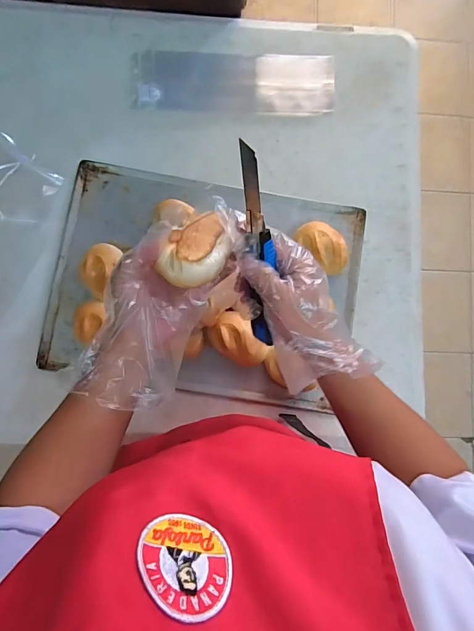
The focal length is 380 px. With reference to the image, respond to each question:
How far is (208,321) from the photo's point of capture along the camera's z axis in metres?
0.528

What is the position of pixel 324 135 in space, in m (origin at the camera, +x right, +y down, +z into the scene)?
(0.143, -0.296, 0.616)

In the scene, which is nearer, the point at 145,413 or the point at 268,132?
the point at 145,413

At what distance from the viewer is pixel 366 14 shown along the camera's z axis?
135.7cm

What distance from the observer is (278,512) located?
22.2 cm

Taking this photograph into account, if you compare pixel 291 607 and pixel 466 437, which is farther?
pixel 466 437

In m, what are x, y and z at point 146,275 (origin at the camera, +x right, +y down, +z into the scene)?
(-0.086, -0.038, 0.359)

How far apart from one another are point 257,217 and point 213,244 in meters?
0.050

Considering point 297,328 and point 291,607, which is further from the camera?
point 297,328

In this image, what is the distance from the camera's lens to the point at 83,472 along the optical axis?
0.317 meters

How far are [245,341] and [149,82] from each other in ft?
1.445

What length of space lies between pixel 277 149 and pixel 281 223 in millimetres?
125

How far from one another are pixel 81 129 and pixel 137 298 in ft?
1.294

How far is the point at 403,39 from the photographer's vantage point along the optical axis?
24.36 inches

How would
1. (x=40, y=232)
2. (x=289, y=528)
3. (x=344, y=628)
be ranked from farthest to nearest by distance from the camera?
(x=40, y=232) → (x=289, y=528) → (x=344, y=628)

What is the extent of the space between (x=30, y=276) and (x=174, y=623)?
491mm

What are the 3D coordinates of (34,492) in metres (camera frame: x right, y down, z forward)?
(-0.166, 0.145, 0.307)

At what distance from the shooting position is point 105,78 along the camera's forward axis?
586 mm

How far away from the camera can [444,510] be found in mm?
285

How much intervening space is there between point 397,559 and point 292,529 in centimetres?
5.5

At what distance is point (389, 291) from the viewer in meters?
0.586

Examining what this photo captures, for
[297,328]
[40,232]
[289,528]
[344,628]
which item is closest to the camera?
[344,628]

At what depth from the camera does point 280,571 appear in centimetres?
19.5
